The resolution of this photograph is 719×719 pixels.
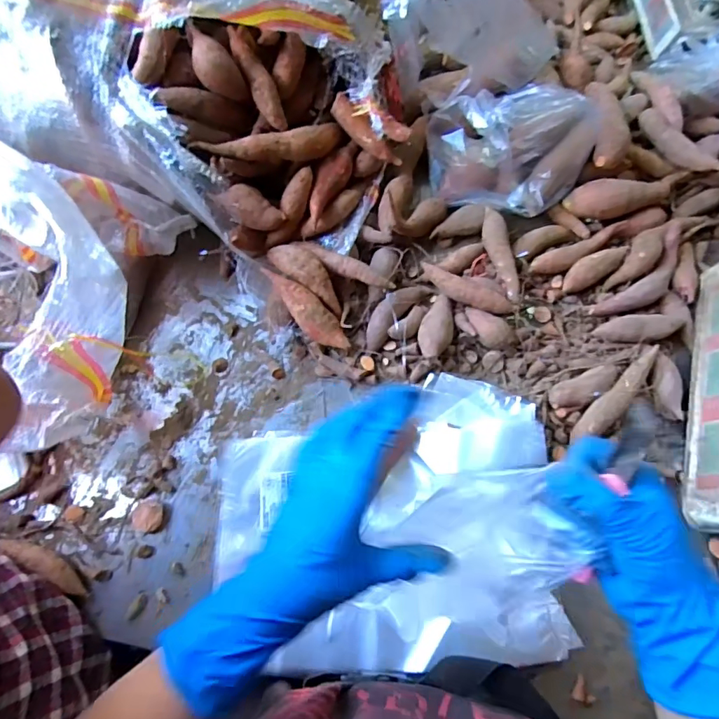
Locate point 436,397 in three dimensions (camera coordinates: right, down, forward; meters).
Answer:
(0.086, 0.042, 0.526)

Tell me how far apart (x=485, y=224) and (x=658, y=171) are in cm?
27.2

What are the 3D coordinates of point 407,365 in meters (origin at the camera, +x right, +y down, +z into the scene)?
(0.057, 0.007, 0.559)

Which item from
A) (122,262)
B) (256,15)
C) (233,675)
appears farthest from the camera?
(122,262)

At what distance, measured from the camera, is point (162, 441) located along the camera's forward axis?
1.770 feet

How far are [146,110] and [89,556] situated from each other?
458 millimetres

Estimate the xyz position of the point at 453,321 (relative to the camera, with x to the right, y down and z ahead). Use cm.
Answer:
(11.3, -4.6, 57.5)

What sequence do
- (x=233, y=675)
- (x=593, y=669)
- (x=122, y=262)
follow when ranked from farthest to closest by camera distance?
1. (x=122, y=262)
2. (x=593, y=669)
3. (x=233, y=675)

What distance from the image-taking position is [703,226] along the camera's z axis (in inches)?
24.79

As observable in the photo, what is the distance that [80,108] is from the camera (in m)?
0.485

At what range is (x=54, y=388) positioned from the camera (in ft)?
1.520

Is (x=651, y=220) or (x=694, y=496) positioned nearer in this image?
(x=694, y=496)

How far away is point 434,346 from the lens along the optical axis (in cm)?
54.6

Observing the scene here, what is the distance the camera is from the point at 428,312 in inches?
22.91

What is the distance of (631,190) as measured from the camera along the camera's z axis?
23.89 inches

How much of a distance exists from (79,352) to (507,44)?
0.658 meters

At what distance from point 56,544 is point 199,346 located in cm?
25.8

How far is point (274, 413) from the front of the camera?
552mm

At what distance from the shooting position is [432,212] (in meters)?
0.622

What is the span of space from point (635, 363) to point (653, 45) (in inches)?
22.89

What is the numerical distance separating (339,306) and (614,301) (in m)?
0.336

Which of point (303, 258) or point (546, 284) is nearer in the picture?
point (303, 258)

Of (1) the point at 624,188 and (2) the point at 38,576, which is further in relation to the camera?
(1) the point at 624,188
